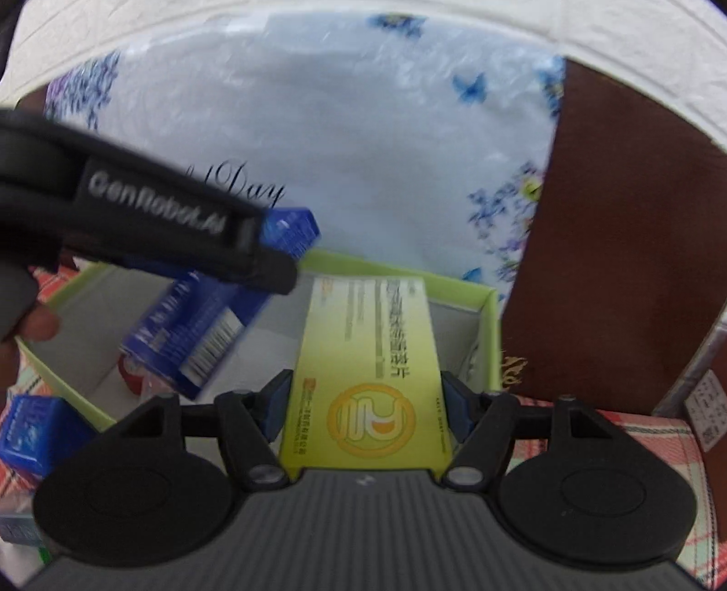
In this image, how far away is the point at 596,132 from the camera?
14.2cm

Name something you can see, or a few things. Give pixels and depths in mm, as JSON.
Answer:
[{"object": "yellow-green medicine box", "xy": [368, 354], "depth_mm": 137}, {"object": "carton", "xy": [492, 327], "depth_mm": 181}]

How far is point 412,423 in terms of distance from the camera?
0.114 meters

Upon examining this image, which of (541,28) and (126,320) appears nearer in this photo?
(541,28)

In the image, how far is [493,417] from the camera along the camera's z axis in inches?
3.11

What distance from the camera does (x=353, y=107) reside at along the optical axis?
17.0 centimetres

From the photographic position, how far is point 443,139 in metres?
0.169

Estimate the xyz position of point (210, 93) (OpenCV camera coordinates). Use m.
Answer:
(-0.101, -0.133, 0.179)

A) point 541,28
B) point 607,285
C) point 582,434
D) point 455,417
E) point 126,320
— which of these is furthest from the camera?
point 126,320

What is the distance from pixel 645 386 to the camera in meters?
0.218

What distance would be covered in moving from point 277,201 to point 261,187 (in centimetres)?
1.5

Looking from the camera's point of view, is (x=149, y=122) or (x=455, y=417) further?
(x=149, y=122)

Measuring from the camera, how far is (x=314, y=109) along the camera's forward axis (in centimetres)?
17.5

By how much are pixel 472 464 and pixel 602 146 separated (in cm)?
18.5

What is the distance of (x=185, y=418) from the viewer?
0.078 meters

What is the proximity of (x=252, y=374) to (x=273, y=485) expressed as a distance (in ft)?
0.663

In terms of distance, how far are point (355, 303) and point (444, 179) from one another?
0.088 m

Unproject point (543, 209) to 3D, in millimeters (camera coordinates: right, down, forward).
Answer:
(106, -51, 176)
